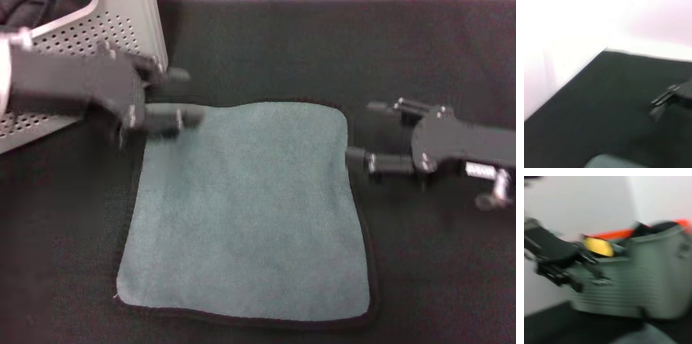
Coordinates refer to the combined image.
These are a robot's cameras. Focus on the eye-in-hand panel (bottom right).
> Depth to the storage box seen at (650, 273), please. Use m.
0.460 meters
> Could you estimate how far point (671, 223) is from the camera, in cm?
55.0 centimeters
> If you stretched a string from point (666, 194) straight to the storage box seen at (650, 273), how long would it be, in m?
0.323 meters
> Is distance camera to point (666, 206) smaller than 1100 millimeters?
Yes
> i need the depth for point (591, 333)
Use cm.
50.2 centimeters
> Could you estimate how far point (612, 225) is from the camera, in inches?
31.7 inches
